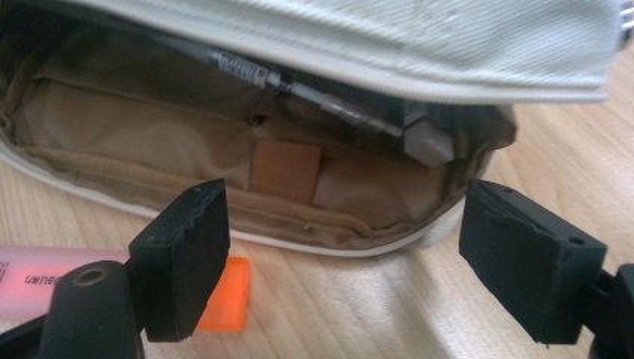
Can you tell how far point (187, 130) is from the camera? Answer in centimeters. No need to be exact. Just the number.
14

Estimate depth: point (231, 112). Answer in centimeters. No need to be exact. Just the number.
14

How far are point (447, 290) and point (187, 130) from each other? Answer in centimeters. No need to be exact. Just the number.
12

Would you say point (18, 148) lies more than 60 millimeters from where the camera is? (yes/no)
yes

